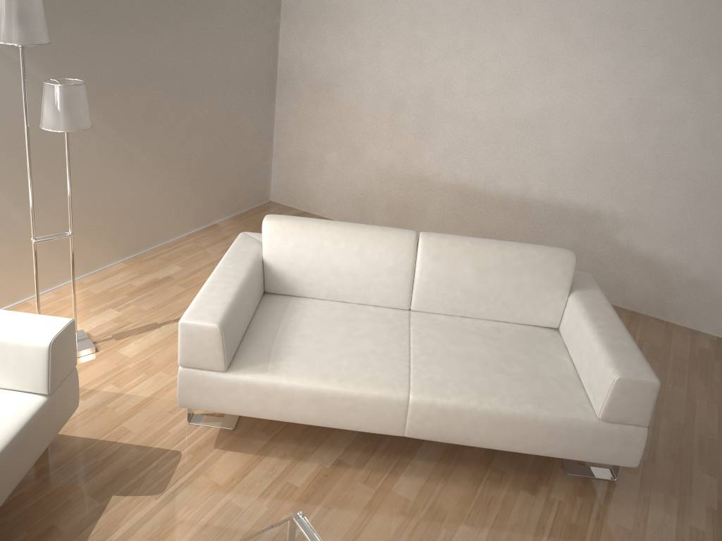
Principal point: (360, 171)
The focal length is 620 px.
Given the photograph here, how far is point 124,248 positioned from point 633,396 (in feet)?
9.88

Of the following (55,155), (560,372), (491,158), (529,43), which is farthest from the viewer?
(491,158)

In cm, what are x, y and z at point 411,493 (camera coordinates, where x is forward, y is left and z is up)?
(234, -19, -122)

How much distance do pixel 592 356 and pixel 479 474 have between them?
653 millimetres

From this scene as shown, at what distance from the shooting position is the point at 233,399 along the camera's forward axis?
2353 mm

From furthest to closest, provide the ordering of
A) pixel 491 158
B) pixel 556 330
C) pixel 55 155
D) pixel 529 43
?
1. pixel 491 158
2. pixel 529 43
3. pixel 55 155
4. pixel 556 330

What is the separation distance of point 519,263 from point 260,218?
2.51 m

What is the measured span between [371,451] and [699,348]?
7.16 feet

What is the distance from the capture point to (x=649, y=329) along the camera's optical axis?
373 centimetres

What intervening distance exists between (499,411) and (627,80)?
2257mm

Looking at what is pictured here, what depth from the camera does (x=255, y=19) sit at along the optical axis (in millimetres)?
4516

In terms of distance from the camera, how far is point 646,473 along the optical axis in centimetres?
256

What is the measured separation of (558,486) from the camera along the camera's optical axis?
8.02 ft

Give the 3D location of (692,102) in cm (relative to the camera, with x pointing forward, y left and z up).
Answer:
(353, -189, 40)

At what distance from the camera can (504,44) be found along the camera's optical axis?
398 cm

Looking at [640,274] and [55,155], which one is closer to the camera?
[55,155]

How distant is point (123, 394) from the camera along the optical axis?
8.92 feet

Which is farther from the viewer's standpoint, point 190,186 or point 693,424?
point 190,186

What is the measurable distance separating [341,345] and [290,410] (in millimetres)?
327

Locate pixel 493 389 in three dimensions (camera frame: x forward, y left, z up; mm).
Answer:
(2359, -505, -834)

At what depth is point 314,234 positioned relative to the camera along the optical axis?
286cm

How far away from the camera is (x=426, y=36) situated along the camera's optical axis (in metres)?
4.23

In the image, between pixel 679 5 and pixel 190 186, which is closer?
pixel 679 5
